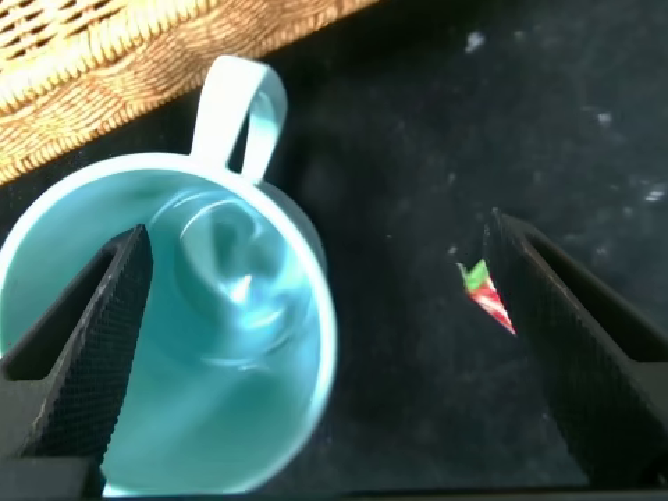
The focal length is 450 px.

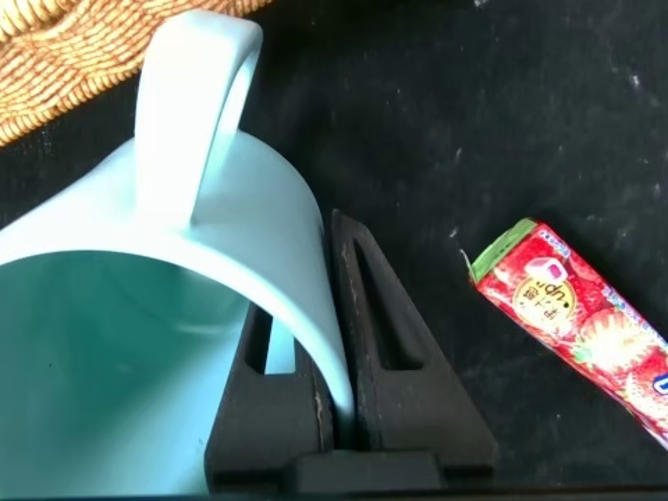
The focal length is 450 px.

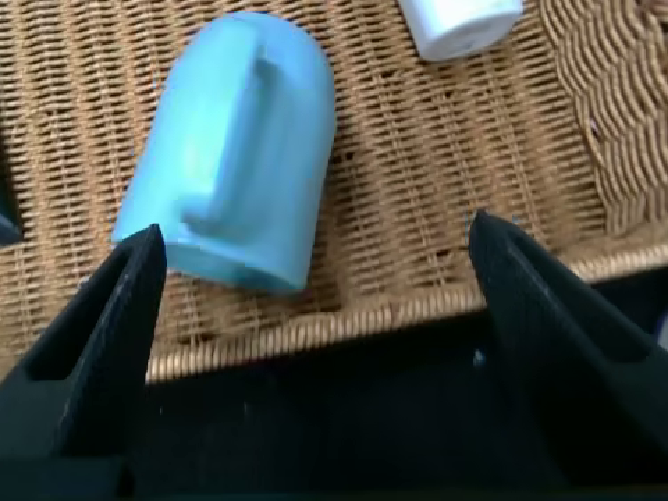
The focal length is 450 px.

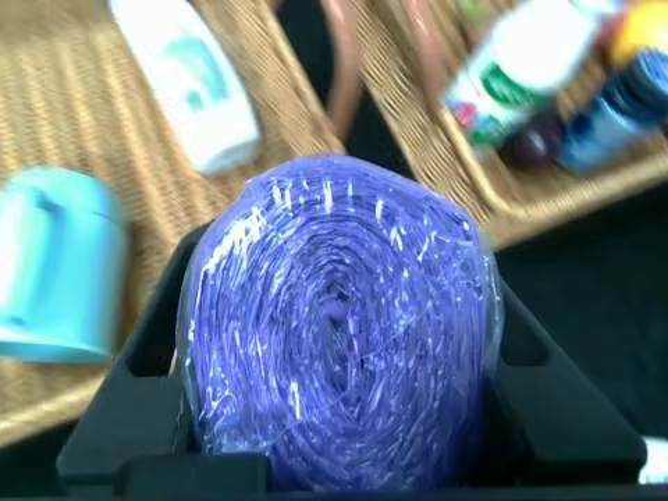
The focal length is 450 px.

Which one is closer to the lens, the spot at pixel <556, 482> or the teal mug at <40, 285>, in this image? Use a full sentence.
Comparing the spot at pixel <556, 482> with the teal mug at <40, 285>, the nearer to the camera is the spot at pixel <556, 482>.
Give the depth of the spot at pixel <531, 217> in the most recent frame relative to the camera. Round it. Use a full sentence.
The spot at pixel <531, 217> in the most recent frame sits 11 in from the camera.
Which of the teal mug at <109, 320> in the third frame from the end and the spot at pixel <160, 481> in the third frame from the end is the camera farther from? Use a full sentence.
Seen from the camera, of the teal mug at <109, 320> in the third frame from the end and the spot at pixel <160, 481> in the third frame from the end the further one is the teal mug at <109, 320> in the third frame from the end.
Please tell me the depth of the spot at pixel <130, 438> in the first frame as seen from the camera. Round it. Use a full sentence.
The camera depth at the spot at pixel <130, 438> in the first frame is 5 in.
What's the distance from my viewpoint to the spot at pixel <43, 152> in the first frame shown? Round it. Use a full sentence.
The camera sees the spot at pixel <43, 152> in the first frame shown at a depth of 7 in.
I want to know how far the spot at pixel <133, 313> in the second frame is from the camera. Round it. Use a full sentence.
The estimated depth of the spot at pixel <133, 313> in the second frame from the camera is 6 in.
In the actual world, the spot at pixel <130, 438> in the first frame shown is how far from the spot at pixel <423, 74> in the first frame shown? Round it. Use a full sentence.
The segment joining the spot at pixel <130, 438> in the first frame shown and the spot at pixel <423, 74> in the first frame shown has a length of 6 in.
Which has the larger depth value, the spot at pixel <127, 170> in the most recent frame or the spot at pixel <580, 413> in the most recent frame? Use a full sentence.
For the spot at pixel <127, 170> in the most recent frame versus the spot at pixel <580, 413> in the most recent frame, the deeper object is the spot at pixel <127, 170> in the most recent frame.
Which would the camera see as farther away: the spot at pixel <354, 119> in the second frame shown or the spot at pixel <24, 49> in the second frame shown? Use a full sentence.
Between the spot at pixel <354, 119> in the second frame shown and the spot at pixel <24, 49> in the second frame shown, the greater distance from the camera belongs to the spot at pixel <354, 119> in the second frame shown.
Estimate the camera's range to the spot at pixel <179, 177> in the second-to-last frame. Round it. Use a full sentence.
The camera depth at the spot at pixel <179, 177> in the second-to-last frame is 5 in.
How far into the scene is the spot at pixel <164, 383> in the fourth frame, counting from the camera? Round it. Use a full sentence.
The distance between the camera and the spot at pixel <164, 383> in the fourth frame comes out to 3 in.
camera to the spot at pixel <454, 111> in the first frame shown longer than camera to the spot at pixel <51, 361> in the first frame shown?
Yes.
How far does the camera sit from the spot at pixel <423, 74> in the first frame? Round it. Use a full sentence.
The photo places the spot at pixel <423, 74> in the first frame at a depth of 7 in.
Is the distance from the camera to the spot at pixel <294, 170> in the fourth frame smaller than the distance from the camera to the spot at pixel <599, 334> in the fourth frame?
Yes.
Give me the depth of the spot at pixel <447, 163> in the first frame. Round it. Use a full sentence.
The spot at pixel <447, 163> in the first frame has a depth from the camera of 7 in.
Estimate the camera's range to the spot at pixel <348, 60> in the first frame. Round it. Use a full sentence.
The range from the camera to the spot at pixel <348, 60> in the first frame is 7 in.
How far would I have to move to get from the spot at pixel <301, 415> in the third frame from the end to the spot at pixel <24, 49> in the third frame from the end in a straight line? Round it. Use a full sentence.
The estimated distance from the spot at pixel <24, 49> in the third frame from the end to the spot at pixel <301, 415> in the third frame from the end is 5 in.
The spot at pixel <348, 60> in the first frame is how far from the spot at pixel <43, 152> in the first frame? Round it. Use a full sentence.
distance from the spot at pixel <43, 152> in the first frame to the spot at pixel <348, 60> in the first frame is roughly 5 in
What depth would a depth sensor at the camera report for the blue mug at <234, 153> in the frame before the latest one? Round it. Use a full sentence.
The blue mug at <234, 153> in the frame before the latest one appears at a camera distance of 5 in.
